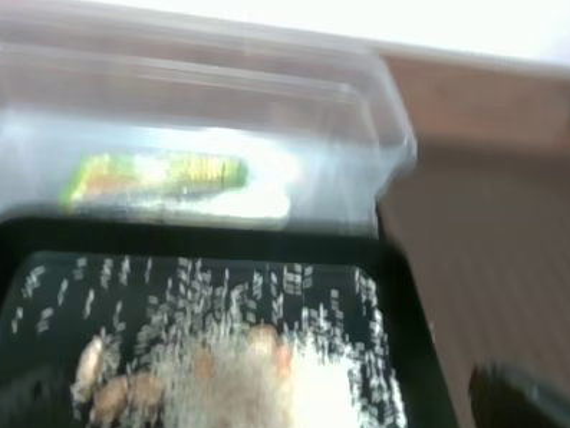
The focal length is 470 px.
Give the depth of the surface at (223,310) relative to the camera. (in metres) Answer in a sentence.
The distance between the lens and the surface at (223,310) is 0.306 m.
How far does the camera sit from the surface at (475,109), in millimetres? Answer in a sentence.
The distance between the lens and the surface at (475,109) is 541 mm.
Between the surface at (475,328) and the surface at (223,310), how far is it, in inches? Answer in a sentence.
Measured in 3D, the distance from the surface at (223,310) to the surface at (475,328) is 7.0 in.
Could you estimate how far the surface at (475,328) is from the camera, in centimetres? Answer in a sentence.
The z-distance from the camera to the surface at (475,328) is 33.3 cm.
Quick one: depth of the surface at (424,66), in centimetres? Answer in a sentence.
Measured from the camera, the surface at (424,66) is 59.1 cm away.
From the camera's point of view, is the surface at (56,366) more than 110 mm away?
yes
